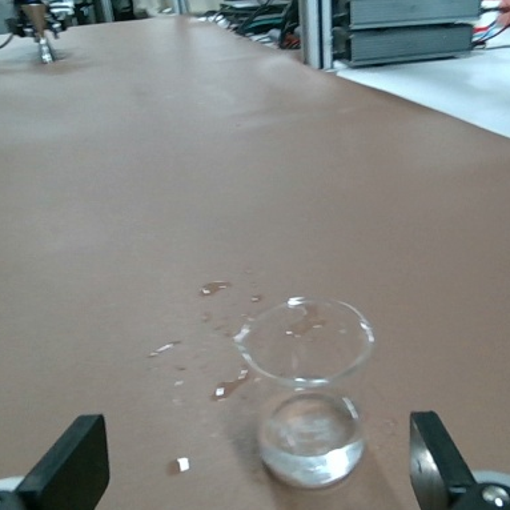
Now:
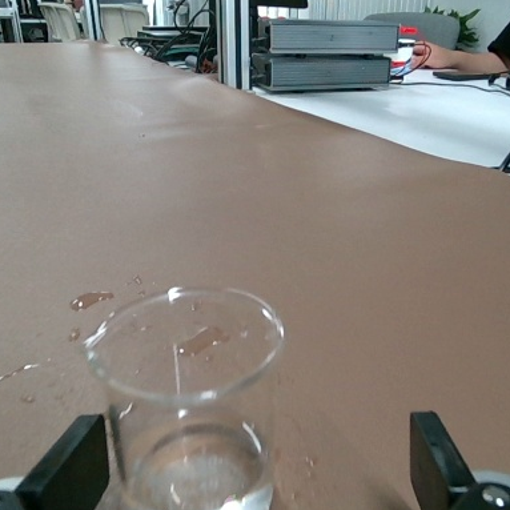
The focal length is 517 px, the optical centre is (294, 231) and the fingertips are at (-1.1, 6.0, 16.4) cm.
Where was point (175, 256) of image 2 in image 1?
[277, 248]
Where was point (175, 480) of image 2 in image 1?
[294, 430]
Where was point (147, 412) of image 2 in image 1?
[273, 382]
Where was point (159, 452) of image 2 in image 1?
[282, 410]
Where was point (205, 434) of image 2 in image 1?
[314, 400]
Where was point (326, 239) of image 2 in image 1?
[406, 230]
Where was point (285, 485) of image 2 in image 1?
[372, 439]
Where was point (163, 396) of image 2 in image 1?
[288, 379]
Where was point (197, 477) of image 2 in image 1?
[310, 430]
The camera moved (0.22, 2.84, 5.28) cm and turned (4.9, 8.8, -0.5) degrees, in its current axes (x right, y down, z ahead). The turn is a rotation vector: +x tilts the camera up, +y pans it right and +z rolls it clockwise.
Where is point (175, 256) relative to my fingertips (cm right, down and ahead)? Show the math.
In image 1: (277, 248)
Lens distortion: small
Corrected for the turn = (277, 248) rotated by (-4.9, -8.8, 0.5) degrees = (196, 293)
Shift in y = 293 - 256 = 37 px
Pixels from centre = 293 - 231 = 62 px
Depth = (focal length · move down - pixels from centre · move ahead) / shift = (517 · 2.84 - 62 · 5.28) / 37 = (1468.28 - 327.36) / 37 = 1140.92 / 37 = 30.8 cm
Right of the camera = (x - centre x) · depth / focal length = (175 - 294) · 30.8 / 517 = -7.1 cm
Down from the camera = (y - centre y) · depth / focal length = (256 - 231) · 30.8 / 517 = 1.5 cm
Offset = (right, down, depth) - fingertips = (-7.1, 1.5, 30.8) - (-1.1, 6.0, 16.4) = (-6.0, -4.5, 14.4) cm
Between the fingers? no
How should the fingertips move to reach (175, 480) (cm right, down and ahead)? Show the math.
In image 1: (294, 430)
Lens distortion: small
Corrected for the turn = (294, 430) rotated by (-4.9, -8.8, 0.5) degrees = (210, 485)
Shift in x = 210 - 175 = 35 px
Pixels from centre = 210 - 294 = -84 px
Depth = (focal length · move right - pixels from centre · move ahead) / shift = (517 · 0.22 - (-84) · 5.28) / 35 = (113.74 - (-443.52)) / 35 = 557.26 / 35 = 15.9 cm
Right of the camera = (x - centre x) · depth / focal length = (175 - 294) · 15.9 / 517 = -3.7 cm
Down from the camera = (y - centre y) · depth / focal length = (480 - 231) · 15.9 / 517 = 7.7 cm
Offset = (right, down, depth) - fingertips = (-3.7, 7.7, 15.9) - (-1.1, 6.0, 16.4) = (-2.6, 1.7, -0.5) cm
Between the fingers? maybe
